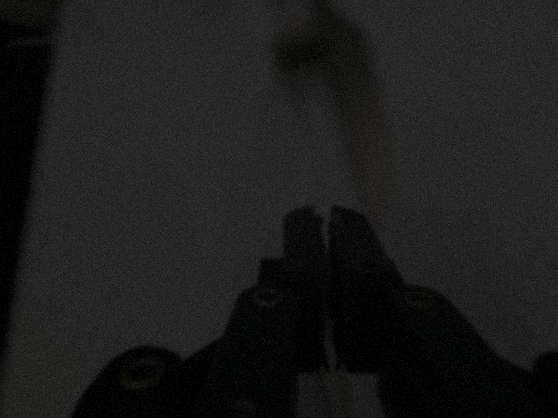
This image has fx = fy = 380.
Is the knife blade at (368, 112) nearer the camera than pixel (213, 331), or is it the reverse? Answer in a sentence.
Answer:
I'd say pixel (213, 331).
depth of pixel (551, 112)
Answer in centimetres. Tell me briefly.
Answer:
15.1 centimeters from the camera.
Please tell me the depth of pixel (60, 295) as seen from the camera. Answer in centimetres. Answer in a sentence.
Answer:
I'd estimate 11.8 centimeters.
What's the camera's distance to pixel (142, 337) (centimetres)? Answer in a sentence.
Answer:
Pixel (142, 337) sits about 11.2 centimeters away.
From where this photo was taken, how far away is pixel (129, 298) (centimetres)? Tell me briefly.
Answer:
Close to 11.7 centimeters.
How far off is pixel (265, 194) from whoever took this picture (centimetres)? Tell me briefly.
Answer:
Looks like 13.4 centimeters.
